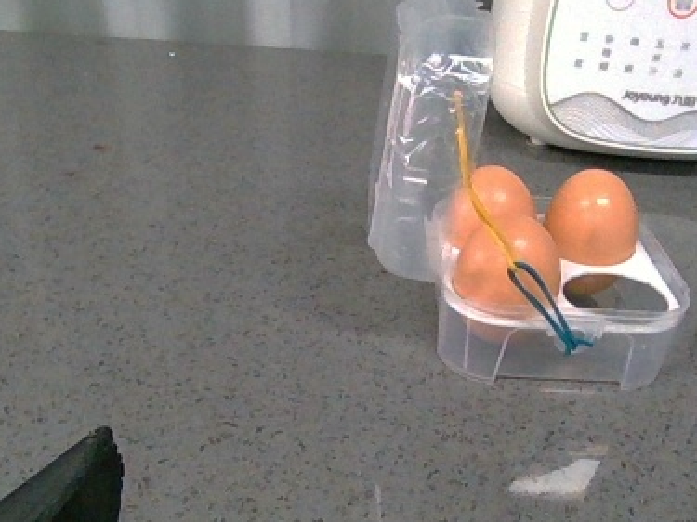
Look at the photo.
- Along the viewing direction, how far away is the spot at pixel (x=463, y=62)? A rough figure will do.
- 23cm
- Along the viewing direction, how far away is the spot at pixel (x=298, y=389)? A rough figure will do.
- 29cm
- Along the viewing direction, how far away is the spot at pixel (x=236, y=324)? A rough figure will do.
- 33cm
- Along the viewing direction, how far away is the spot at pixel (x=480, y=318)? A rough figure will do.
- 28cm
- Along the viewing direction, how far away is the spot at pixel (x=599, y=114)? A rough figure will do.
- 48cm
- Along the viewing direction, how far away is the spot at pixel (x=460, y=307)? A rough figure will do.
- 29cm
